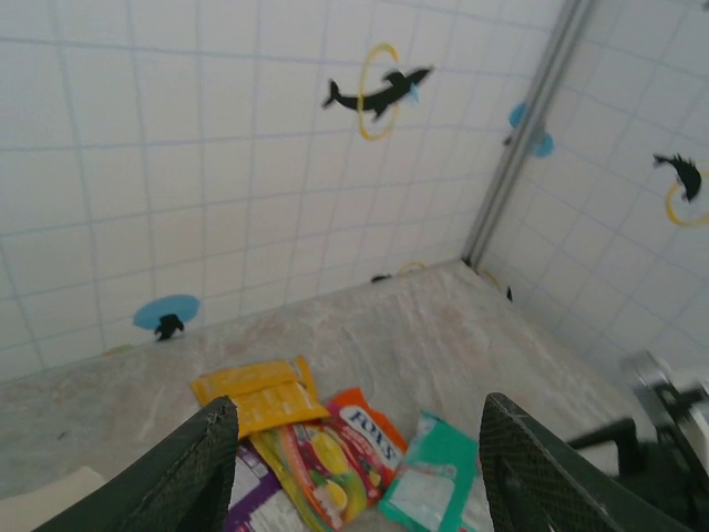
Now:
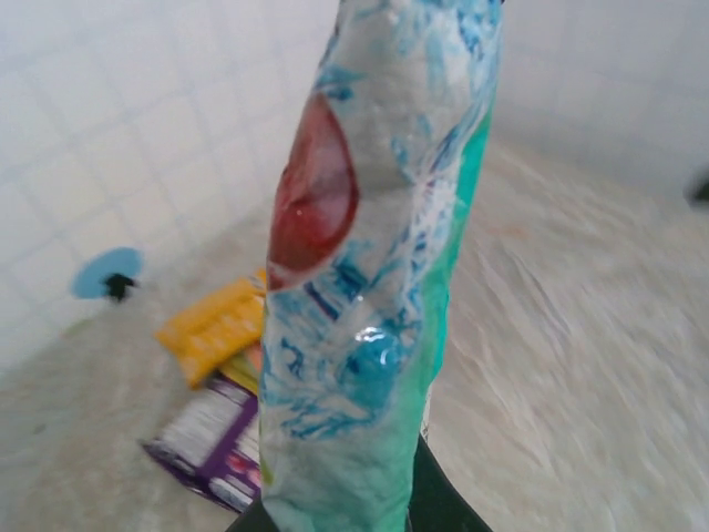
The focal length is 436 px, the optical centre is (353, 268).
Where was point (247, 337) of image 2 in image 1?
[283, 419]
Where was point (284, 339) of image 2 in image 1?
moved
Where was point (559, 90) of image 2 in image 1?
[584, 293]
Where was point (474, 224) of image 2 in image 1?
[489, 382]
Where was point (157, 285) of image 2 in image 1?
[204, 338]
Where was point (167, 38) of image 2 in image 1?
[306, 155]
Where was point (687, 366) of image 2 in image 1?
out of view
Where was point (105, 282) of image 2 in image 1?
[161, 319]
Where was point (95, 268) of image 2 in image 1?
[159, 305]
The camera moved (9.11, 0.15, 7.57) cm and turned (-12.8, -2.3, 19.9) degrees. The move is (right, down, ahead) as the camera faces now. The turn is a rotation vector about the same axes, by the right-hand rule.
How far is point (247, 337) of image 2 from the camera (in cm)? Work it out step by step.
Match in image 1: (283, 419)
Lens distortion: small
Without the rotation = (283, 419) rotated by (12.8, 2.3, -19.9) degrees = (340, 328)
Shift in x = 340 - 247 = 93 px
Pixels from centre = 340 - 353 = -13 px
Depth = (focal length × move right - pixels from centre × move ahead) / shift = (436 × 9.11 - (-13) × 7.57) / 93 = (3971.96 - (-98.41)) / 93 = 4070.37 / 93 = 43.8 cm
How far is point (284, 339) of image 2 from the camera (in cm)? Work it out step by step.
Match in image 1: it moved, so can't triangulate
Estimated depth ≈ 6.5 cm
